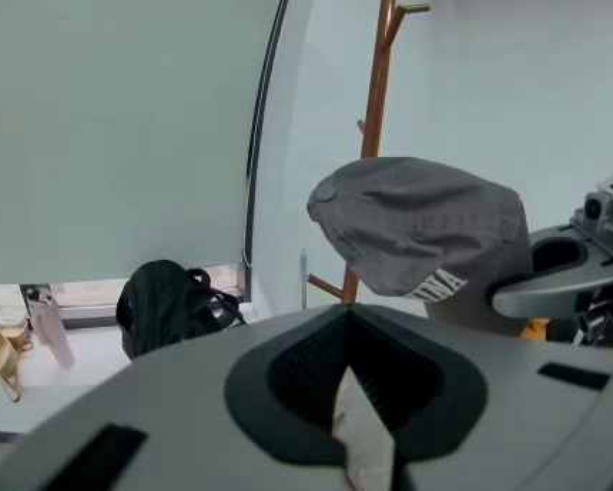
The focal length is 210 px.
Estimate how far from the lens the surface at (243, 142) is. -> Approximately 74.8 centimetres
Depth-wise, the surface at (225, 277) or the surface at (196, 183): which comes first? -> The surface at (196, 183)
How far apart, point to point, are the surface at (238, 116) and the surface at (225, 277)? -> Approximately 71.7 centimetres
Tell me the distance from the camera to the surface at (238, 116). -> Approximately 69.9 centimetres
